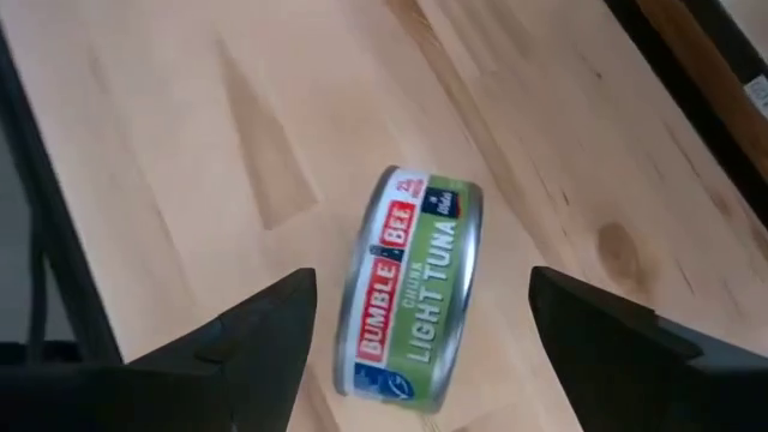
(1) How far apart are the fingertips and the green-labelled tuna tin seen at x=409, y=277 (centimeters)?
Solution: 0.7 cm
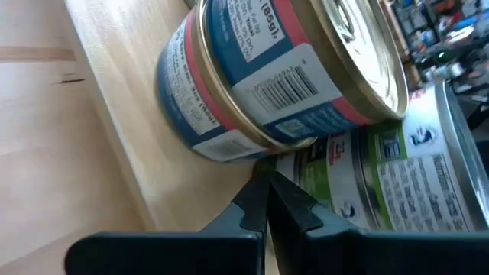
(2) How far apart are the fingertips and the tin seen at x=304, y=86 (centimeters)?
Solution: 4.4 cm
